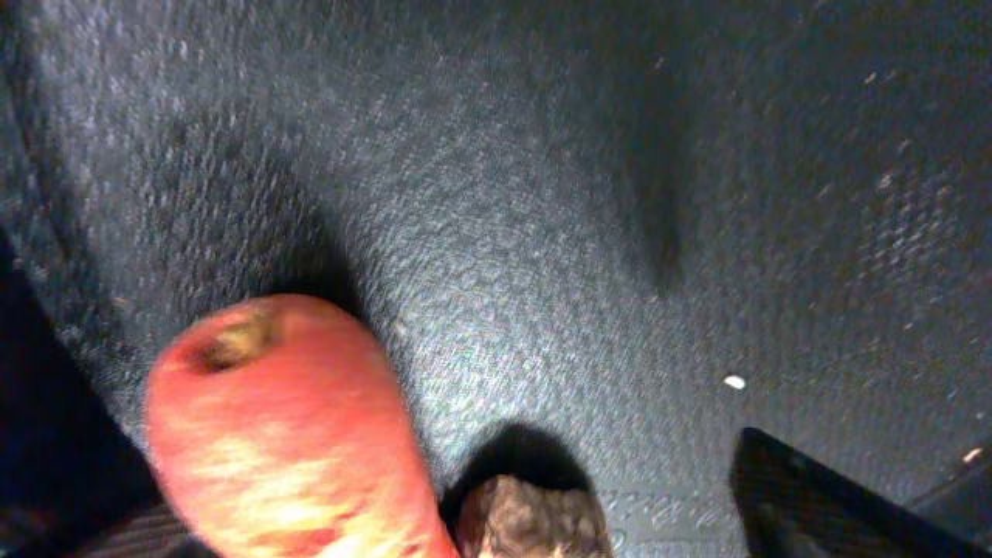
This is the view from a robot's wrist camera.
In the left-right direction, the carrot is displaced from the claw by 2.5 cm left.
The camera is separated from the carrot by 6.3 cm.
